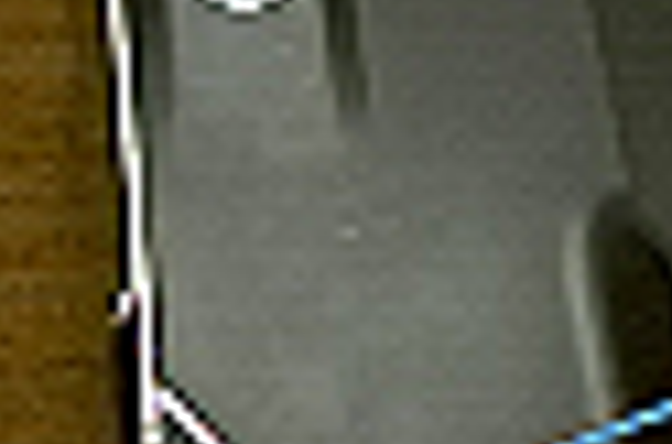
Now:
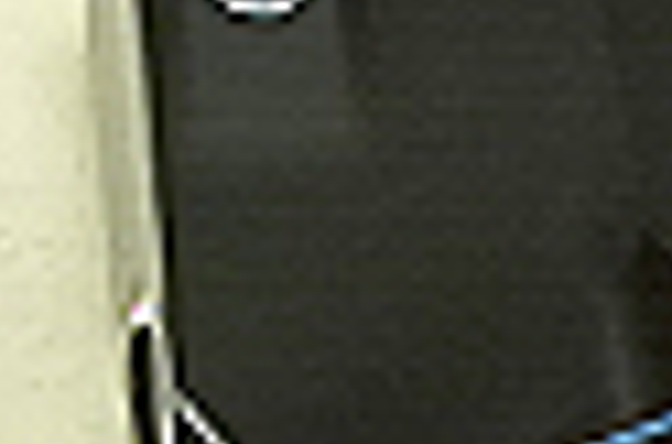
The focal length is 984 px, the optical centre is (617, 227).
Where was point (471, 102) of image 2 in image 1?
[456, 93]
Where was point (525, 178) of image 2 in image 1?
[511, 169]
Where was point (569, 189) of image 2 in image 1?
[555, 180]
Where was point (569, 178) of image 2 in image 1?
[555, 169]
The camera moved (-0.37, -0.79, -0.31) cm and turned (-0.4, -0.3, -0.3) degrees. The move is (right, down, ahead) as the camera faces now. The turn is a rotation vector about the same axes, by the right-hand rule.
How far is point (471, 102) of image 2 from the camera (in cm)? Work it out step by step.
Same point in image 1: (456, 93)
Lens distortion: small
Without the rotation = (456, 93) rotated by (0.4, 0.3, 0.3) degrees = (462, 85)
Shift in y = 85 - 102 = -17 px
Pixels from centre = 85 - 227 = -142 px
Depth = (focal length × move down - pixels from centre × move ahead) / shift = (984 × (-0.79) - (-142) × (-0.31)) / (-17) = (-777.36 - 44.02) / (-17) = -821.38 / (-17) = 48.3 cm
